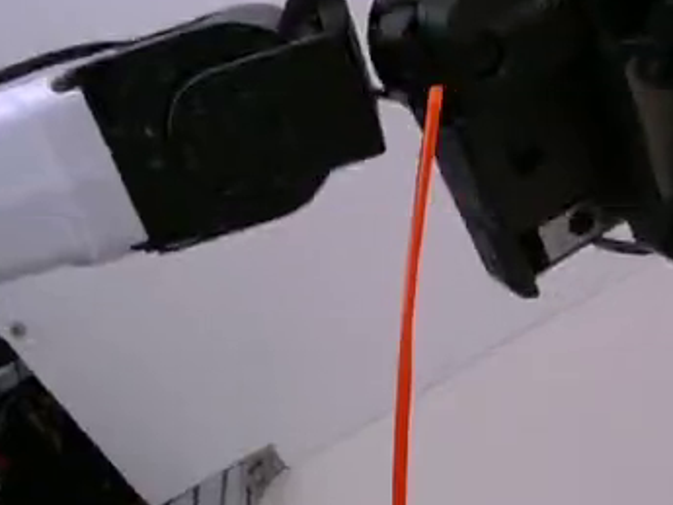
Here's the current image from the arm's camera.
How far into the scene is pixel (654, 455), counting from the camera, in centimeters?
~58.7 cm
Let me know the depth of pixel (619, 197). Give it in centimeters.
~14.8 cm
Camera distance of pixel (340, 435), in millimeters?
~865 mm
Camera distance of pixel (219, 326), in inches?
~32.0 in
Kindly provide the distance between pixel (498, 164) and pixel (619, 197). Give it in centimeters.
~2.7 cm
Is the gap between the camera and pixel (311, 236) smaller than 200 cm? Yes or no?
Yes
